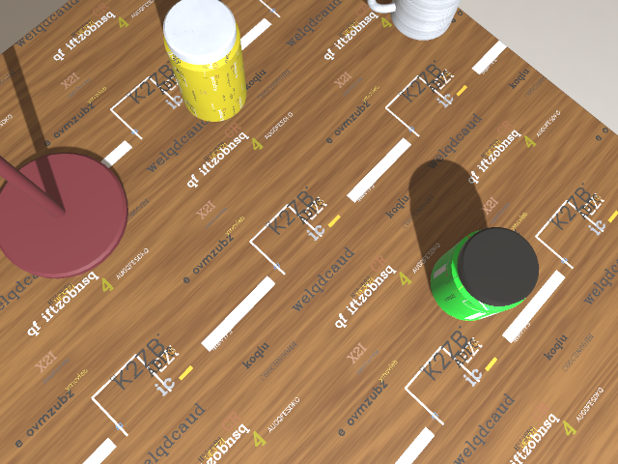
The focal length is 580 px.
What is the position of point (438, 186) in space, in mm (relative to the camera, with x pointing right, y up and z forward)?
(148, 52, 661)

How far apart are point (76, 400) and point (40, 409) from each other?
3.6 cm

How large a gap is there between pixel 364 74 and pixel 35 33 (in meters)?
0.394

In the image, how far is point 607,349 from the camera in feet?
2.037

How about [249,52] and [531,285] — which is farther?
[249,52]

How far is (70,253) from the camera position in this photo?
0.608 m

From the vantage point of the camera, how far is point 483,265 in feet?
1.732

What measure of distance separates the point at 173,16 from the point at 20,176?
203 mm

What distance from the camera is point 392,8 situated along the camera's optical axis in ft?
2.270

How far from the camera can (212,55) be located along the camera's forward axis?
0.542 m

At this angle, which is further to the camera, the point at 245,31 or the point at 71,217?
the point at 245,31

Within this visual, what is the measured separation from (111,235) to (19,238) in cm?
9.5

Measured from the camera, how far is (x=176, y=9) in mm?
551

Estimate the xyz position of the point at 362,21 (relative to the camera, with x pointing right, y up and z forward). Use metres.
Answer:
(0.066, 0.258, 0.712)

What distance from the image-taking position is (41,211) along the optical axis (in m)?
0.618

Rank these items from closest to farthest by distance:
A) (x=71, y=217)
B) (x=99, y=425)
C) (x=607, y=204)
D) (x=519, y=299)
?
1. (x=519, y=299)
2. (x=99, y=425)
3. (x=71, y=217)
4. (x=607, y=204)

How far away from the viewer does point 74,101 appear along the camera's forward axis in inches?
26.31
